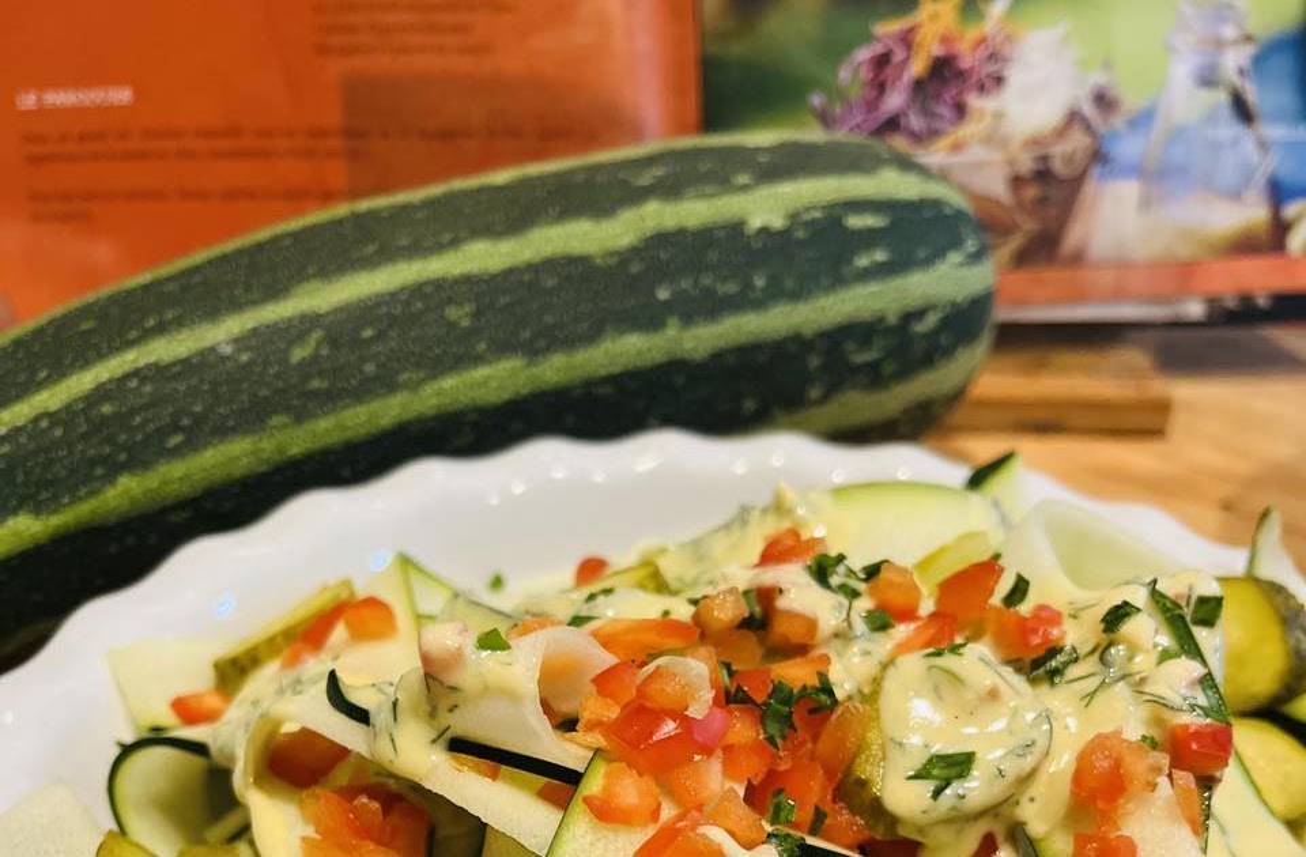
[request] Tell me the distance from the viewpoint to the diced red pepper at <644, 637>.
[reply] 30.6 centimeters
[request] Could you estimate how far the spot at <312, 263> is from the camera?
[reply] 43.5 centimeters
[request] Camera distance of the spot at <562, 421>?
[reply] 44.4 centimeters
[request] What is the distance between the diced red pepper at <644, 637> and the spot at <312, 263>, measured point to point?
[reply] 17.6 centimeters
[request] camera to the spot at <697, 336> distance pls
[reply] 44.6 centimeters
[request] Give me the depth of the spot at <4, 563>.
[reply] 38.3 centimeters
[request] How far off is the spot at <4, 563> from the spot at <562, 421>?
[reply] 14.3 centimeters
